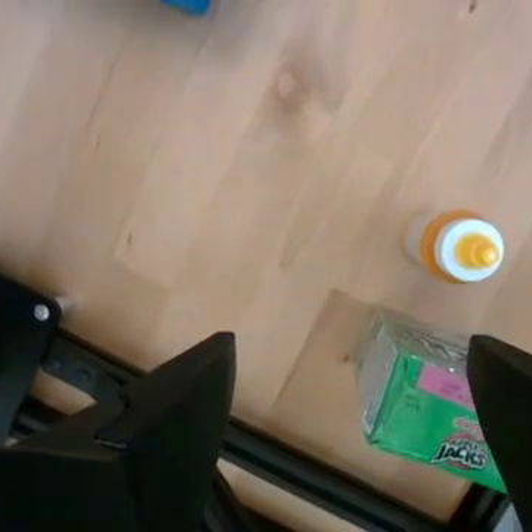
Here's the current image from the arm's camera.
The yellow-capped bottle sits 4.5 in from the gripper's fingertips.
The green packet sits 3.7 in from the gripper's fingertips.
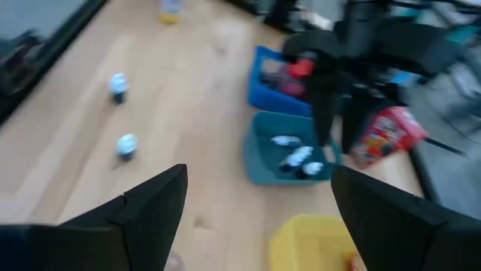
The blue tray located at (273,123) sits 11.4 in from the gripper's fingertips.
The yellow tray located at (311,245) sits 11.6 in from the gripper's fingertips.
